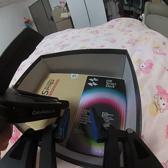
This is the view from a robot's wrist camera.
[INFO] Euclidean distance the tan screen-protector package located at (61,84) to the black-rimmed cardboard box located at (131,77): 0.20 meters
[INFO] Euclidean distance the black Smart Devil package located at (105,104) to the spot at pixel (81,82): 0.10 meters
[INFO] Euclidean distance the spot at pixel (123,33) to the spot at pixel (85,91): 0.63 meters
